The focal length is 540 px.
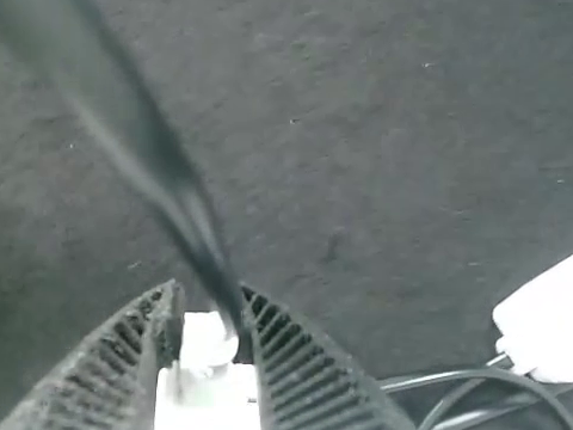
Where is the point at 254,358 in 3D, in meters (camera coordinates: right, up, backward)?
(-0.006, -0.028, -0.106)

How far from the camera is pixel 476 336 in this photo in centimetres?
18.0

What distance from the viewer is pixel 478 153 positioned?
0.665 feet

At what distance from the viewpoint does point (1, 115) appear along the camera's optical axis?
0.175 metres

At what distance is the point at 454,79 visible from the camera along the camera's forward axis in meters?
0.212

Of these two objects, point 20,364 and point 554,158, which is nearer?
point 20,364

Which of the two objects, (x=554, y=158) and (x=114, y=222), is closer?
(x=114, y=222)

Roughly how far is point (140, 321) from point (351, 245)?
0.089 metres

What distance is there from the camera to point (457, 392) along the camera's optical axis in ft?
0.555

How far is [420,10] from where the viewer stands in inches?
8.64

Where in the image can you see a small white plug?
(208, 392)

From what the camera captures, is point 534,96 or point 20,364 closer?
point 20,364

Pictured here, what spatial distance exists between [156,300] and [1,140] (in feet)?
0.304

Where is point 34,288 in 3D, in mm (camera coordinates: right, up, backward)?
(-76, -22, -159)

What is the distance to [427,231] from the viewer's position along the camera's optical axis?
0.622ft

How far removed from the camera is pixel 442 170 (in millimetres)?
198

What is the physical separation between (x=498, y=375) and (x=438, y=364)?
0.017m

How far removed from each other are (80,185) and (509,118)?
15.6cm
